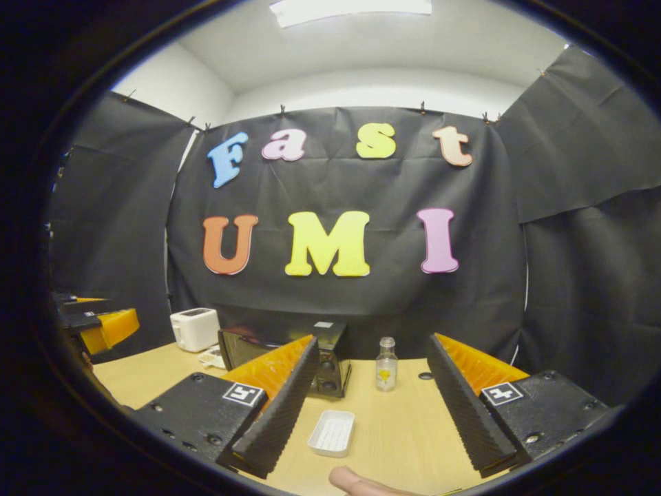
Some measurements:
Distance of point [413, 324] relative to point [380, 415]? Use cm. Roughly is fine.
49 cm
Determine the distance from point [210, 239] to point [445, 247]. Use cm. Roughly is fine.
108 cm
Please tell me the depth of point [210, 239] as seen from the camera. Use cm. Roughly is fine.
98 cm
i need the depth for point [445, 247]
Use cm. Roughly is fine.
81 cm
